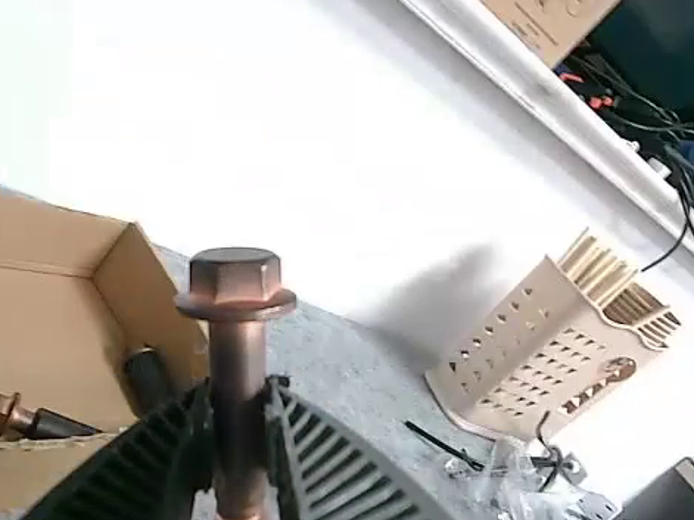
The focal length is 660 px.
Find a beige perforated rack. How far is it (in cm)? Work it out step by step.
Position in the image: (573, 332)
Edge pixels: (464, 427), (636, 276)
Apparent size = √((636 − 464)² + (427 − 276)²) = 229 px
True size ≈ 19.5 cm
Distance from the camera = focal length × true size ÷ apparent size = 660 × 19.5 ÷ 229 = 56.2 cm
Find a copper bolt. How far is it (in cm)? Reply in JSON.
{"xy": [236, 292], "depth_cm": 12.1}
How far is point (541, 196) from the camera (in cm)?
61.4
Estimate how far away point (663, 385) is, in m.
0.87
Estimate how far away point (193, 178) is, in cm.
48.8
